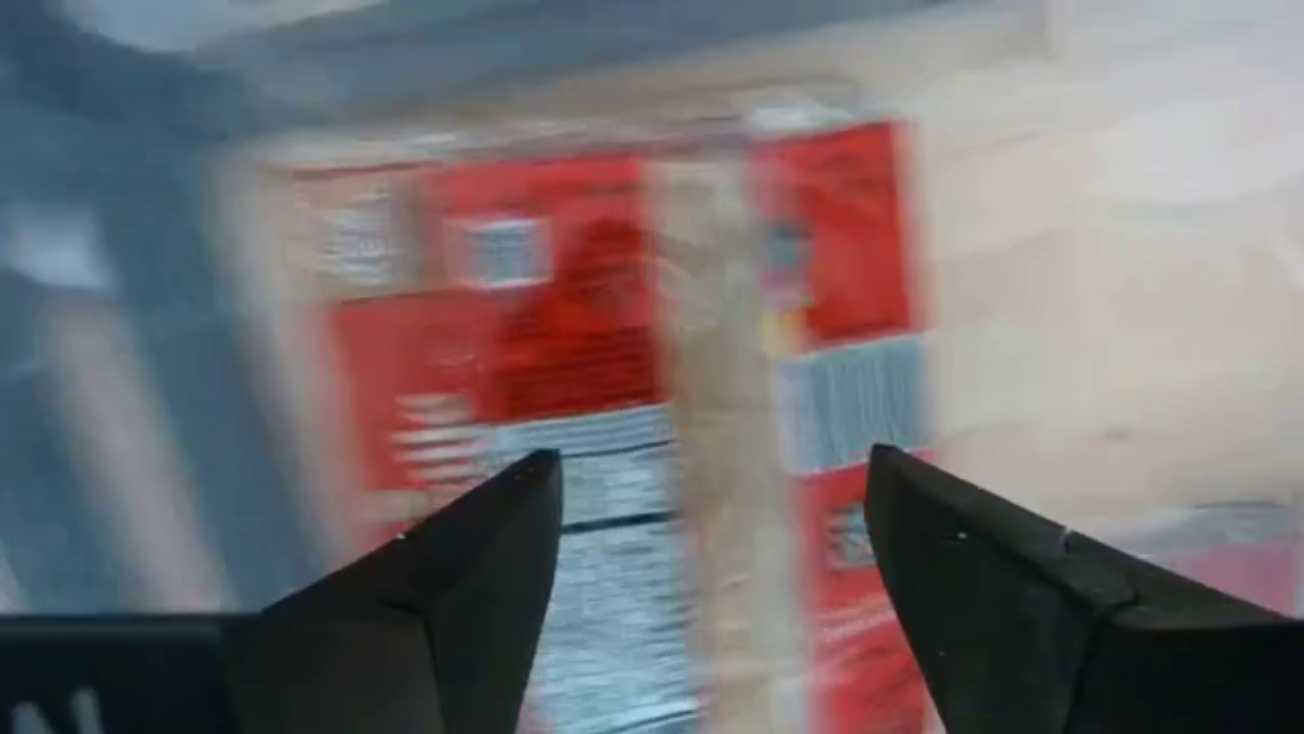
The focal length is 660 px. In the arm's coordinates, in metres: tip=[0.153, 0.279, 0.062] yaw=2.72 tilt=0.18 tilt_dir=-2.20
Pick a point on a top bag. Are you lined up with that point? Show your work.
Top bag: pixel (614, 368)
Where the gripper would land: (689, 405)
Offset right in the picture ~ -0.018 m
Offset up in the picture ~ 0.009 m
Picture right, in the arm's axes = (cos(yaw), sin(yaw)) = (cos(2.72), sin(2.72)) = (-0.912, 0.409)
Picture up, in the arm's axes = (-sin(yaw), cos(yaw)) = (-0.409, -0.912)
Move = offset right * picture right + offset up * picture up = -0.018 * (-0.912, 0.409) + 0.009 * (-0.409, -0.912) = (0.013, -0.016) m
New position = tip + move = (0.153, 0.279) + (0.013, -0.016) = (0.166, 0.263) m
Length of the move = sqrt(0.013**2 + (-0.016)**2) = 0.021 m
Lined up (within 0.02 m)? 0.021 >= 0.02, so no
